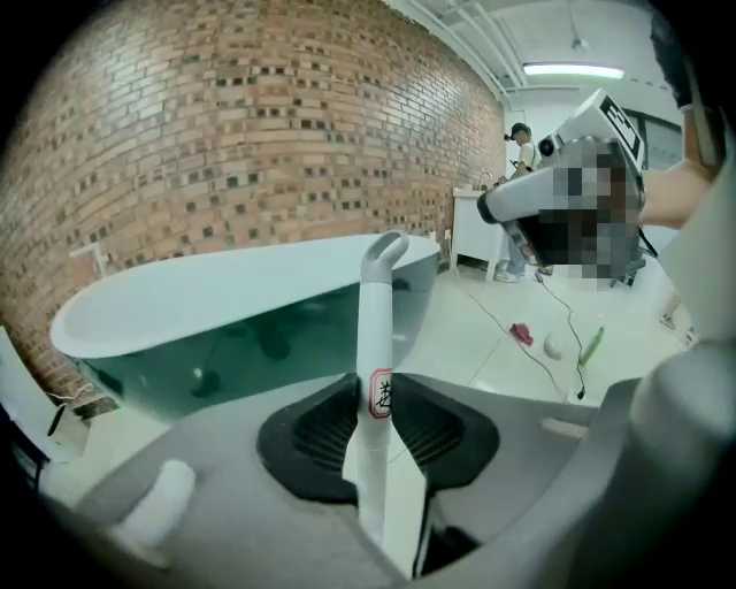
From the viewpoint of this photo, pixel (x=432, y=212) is 52.4 inches away.
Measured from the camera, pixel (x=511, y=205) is 3.6 inches away.
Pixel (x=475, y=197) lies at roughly 50.2 inches from the camera.
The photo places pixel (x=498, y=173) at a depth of 75.3 inches.
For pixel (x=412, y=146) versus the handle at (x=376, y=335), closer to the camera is the handle at (x=376, y=335).
